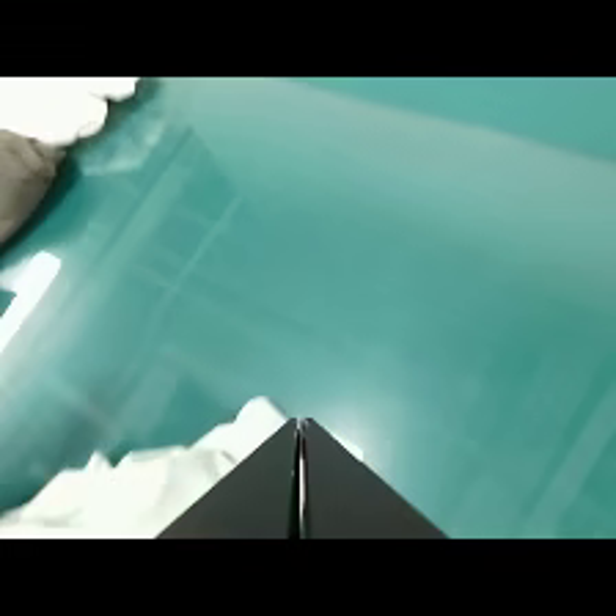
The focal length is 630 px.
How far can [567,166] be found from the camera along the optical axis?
589 mm

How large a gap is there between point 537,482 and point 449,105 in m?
0.393

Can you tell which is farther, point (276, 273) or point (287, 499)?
point (276, 273)

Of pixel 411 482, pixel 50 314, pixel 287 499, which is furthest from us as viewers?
pixel 50 314

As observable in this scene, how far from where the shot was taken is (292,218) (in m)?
0.674

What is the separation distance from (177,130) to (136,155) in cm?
6.1

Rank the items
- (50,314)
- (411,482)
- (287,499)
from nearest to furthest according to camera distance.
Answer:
1. (287,499)
2. (411,482)
3. (50,314)

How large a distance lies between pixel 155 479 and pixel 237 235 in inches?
10.83

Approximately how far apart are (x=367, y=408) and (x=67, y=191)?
1.631 ft

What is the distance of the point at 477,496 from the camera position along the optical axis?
0.510 metres

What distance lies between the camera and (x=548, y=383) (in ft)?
1.709

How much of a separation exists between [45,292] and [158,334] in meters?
0.178

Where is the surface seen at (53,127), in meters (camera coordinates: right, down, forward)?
(-0.277, -0.278, 0.818)

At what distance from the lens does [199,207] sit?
2.382ft

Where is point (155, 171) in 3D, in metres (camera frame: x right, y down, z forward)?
(-0.137, -0.209, 0.772)

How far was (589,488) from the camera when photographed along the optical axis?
0.483 metres

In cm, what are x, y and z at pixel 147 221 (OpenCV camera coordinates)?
(-14.2, -14.3, 74.6)

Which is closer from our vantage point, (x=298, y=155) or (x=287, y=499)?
(x=287, y=499)

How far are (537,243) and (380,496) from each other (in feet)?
1.698

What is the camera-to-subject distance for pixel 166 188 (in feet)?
2.476

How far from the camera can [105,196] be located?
0.786 metres

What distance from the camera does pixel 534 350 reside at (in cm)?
53.5

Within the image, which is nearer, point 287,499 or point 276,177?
point 287,499
